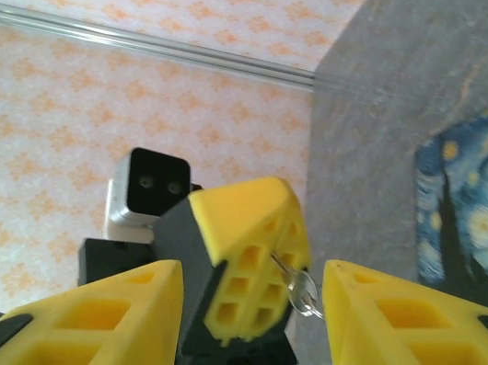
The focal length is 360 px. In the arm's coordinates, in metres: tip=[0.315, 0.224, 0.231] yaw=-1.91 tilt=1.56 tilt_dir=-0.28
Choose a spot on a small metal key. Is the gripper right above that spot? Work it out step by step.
Small metal key: pixel (299, 290)
Going straight down, the gripper lands: right of the image
Offset right in the image ≈ -0.042 m
Offset up in the image ≈ 0.033 m
Image right, in the arm's axes = (cos(yaw), sin(yaw)) = (cos(-1.91), sin(-1.91)) = (-0.333, -0.943)
Image up, in the arm's axes = (-sin(yaw), cos(yaw)) = (0.943, -0.333)
Move = offset right × image right + offset up × image up = -0.042 × (-0.333, -0.943) + 0.033 × (0.943, -0.333) = (0.045, 0.029) m
Goal = tip + move = (0.315, 0.224) + (0.045, 0.029) = (0.360, 0.253) m
Distance to move = √(0.045² + 0.029²) = 0.054 m
Lined up (within 0.02 m)? 0.054 ≥ 0.02, so no
